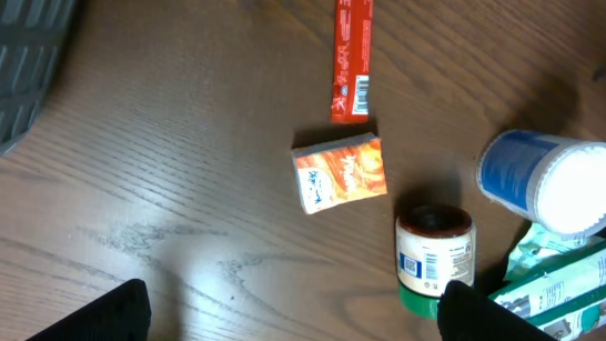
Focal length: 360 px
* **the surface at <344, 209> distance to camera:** 34 centimetres
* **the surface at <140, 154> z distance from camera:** 29 centimetres
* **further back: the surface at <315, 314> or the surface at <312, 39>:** the surface at <315, 314>
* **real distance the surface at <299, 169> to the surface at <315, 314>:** 17 centimetres
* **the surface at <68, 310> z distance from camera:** 31 centimetres
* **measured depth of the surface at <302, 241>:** 34 centimetres
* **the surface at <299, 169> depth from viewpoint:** 29 centimetres
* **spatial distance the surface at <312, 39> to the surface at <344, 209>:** 15 centimetres
